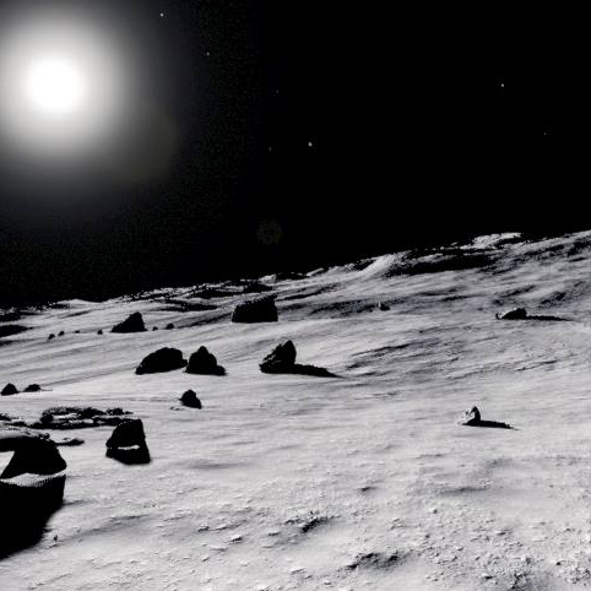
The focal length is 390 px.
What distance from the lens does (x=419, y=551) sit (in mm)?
3808

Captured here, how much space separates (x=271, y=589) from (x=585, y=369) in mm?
21354

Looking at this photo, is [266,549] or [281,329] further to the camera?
[281,329]

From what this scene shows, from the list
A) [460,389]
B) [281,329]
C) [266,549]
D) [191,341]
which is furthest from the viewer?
[191,341]

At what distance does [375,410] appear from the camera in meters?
14.1

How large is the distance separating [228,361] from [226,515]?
36630mm

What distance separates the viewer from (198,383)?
969 inches

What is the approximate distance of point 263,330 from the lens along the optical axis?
7133cm

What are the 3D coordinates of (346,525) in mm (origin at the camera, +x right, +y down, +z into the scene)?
(594, 2575, 4497)

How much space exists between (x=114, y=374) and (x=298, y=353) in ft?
75.5

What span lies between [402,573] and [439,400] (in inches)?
508

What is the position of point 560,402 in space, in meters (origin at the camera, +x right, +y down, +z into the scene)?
(9.27, 3.78, 13.13)

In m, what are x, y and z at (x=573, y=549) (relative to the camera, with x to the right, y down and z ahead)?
(2.67, 2.45, 3.68)

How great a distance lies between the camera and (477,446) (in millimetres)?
8073

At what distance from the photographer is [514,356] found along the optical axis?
2400 cm

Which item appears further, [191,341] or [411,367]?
[191,341]

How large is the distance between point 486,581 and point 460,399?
13146 millimetres

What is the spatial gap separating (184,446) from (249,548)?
17.0ft

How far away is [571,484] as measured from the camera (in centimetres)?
561

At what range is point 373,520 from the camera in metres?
4.60

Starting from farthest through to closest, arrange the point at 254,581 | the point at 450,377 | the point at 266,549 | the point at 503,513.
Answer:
the point at 450,377 → the point at 503,513 → the point at 266,549 → the point at 254,581

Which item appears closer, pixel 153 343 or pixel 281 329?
pixel 281 329

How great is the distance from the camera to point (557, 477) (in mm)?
5962
